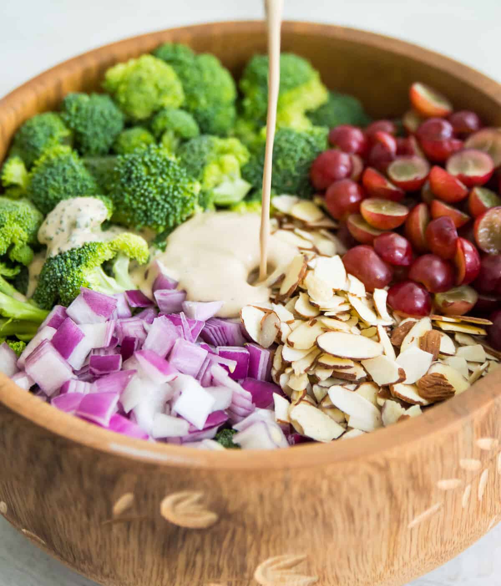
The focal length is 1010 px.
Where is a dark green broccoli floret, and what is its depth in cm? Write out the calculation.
Pixel: (89, 270)
Opposite edges: (34, 294), (146, 246)
Span in the image = √((146 - 34)² + (294 - 246)²) = 122 px
Physical span ≈ 4.5 cm
Depth = focal length · physical span / span in the image = 1010 · 4.5 / 122 = 37.3 cm
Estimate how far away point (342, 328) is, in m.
0.34
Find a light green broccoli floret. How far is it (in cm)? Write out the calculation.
Pixel: (203, 87)
Opposite edges: (174, 43), (230, 128)
Span in the image = √((230 - 174)² + (128 - 43)²) = 102 px
Physical span ≈ 4.5 cm
Depth = focal length · physical span / span in the image = 1010 · 4.5 / 102 = 44.6 cm
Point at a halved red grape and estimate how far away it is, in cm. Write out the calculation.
Pixel: (367, 267)
Opposite edges: (347, 251), (388, 283)
Span in the image = √((388 - 347)² + (283 - 251)²) = 52 px
Physical span ≈ 1.9 cm
Depth = focal length · physical span / span in the image = 1010 · 1.9 / 52 = 36.9 cm
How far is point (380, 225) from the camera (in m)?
0.39
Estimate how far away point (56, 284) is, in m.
0.37
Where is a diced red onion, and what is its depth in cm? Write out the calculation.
Pixel: (48, 368)
Opposite edges: (37, 347), (59, 388)
Span in the image = √((59 - 37)² + (388 - 347)²) = 47 px
Physical span ≈ 1.5 cm
Depth = focal length · physical span / span in the image = 1010 · 1.5 / 47 = 32.2 cm
